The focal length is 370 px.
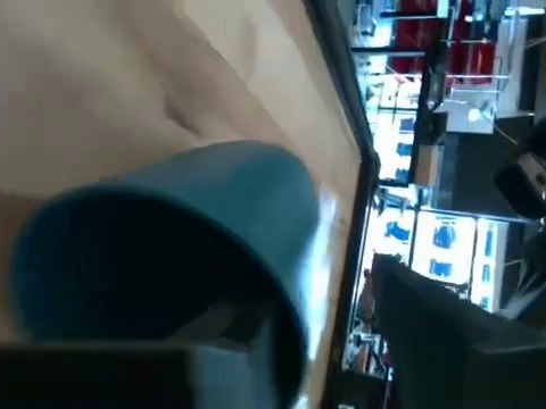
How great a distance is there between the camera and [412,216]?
286.5cm

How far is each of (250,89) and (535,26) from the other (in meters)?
3.625

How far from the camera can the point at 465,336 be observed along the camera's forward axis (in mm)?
58

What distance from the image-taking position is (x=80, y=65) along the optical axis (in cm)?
11.4

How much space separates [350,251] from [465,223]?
105.93 inches

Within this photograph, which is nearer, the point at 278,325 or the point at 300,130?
the point at 278,325

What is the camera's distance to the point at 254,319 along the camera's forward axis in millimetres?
66

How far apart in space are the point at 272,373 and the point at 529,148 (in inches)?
6.77

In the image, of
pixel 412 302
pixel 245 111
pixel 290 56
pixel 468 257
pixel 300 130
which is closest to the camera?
pixel 412 302

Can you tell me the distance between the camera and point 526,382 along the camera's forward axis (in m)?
0.044

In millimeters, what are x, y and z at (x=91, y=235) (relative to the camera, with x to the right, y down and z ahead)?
(-51, 9, 107)

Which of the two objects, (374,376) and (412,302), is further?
(374,376)

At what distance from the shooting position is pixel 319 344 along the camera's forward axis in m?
0.454

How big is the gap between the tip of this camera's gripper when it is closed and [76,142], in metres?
0.087

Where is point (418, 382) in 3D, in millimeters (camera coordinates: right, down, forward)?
(31, 38, 75)

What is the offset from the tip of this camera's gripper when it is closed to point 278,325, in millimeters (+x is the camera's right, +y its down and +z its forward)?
(-18, 7, -26)

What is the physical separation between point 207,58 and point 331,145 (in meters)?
0.254

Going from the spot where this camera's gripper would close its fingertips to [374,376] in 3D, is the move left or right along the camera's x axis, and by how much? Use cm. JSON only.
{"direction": "right", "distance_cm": 13.0}

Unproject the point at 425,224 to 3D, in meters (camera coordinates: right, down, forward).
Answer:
(1.250, 0.162, 2.916)

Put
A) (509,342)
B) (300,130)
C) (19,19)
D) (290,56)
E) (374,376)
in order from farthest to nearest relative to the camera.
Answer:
(374,376), (300,130), (290,56), (19,19), (509,342)

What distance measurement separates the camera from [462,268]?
281.0 centimetres

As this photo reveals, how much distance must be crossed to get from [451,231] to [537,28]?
1.780 meters

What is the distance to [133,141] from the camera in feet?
0.450

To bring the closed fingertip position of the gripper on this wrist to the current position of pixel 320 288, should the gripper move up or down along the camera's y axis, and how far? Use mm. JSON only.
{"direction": "down", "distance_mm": 78}

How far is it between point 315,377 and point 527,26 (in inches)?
138.83

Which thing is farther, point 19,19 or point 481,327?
point 19,19

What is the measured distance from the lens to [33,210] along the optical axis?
106 millimetres
